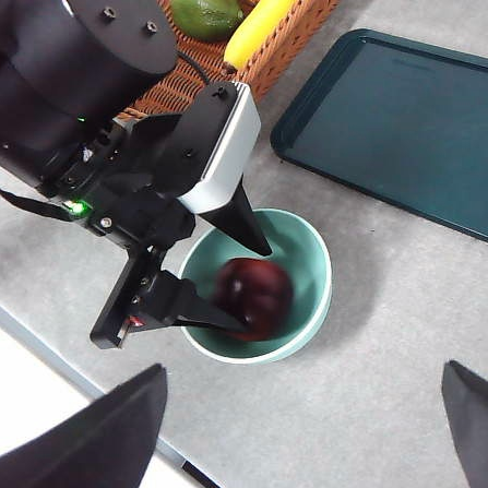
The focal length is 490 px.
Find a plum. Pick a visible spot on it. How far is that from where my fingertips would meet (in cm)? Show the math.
Where the fingertips would meet: pixel (308, 378), depth: about 12.3 cm
Plum: pixel (256, 296), depth: about 34.3 cm
Ahead = object depth - fingertip depth = 34.3 - 12.3 = 22.0 cm
Right of the fingertips: about -3.5 cm
Down from the fingertips: about -0.5 cm
Distance = sqrt(ahead^2 + right^2 + down^2) = sqrt(22.0^2 + (-3.5)^2 + (-0.5)^2) = 22.3 cm
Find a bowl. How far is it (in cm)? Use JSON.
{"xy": [313, 263], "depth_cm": 36.7}
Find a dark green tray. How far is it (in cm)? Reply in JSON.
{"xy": [449, 132], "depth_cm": 42.1}
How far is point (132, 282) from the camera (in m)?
0.284
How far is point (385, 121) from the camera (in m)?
0.445
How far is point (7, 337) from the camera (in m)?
0.462
